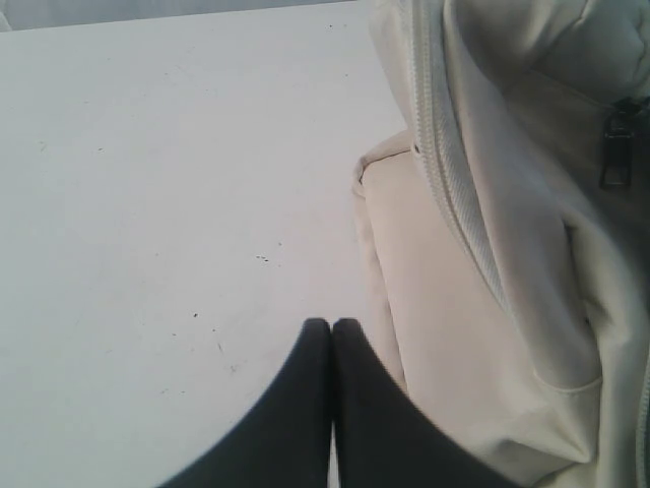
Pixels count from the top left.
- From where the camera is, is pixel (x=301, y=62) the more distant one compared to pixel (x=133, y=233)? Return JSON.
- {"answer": true}
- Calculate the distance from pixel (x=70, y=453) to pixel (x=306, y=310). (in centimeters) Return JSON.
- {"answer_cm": 13.7}
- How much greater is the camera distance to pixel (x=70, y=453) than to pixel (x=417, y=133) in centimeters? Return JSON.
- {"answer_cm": 8.0}
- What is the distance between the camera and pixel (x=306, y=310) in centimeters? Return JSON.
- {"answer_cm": 29.5}
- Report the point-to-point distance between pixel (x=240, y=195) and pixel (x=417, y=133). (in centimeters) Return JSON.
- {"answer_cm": 23.8}
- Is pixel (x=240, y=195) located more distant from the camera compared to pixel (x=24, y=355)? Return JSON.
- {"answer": true}
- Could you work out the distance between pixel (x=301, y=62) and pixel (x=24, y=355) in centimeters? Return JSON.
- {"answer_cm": 39.2}
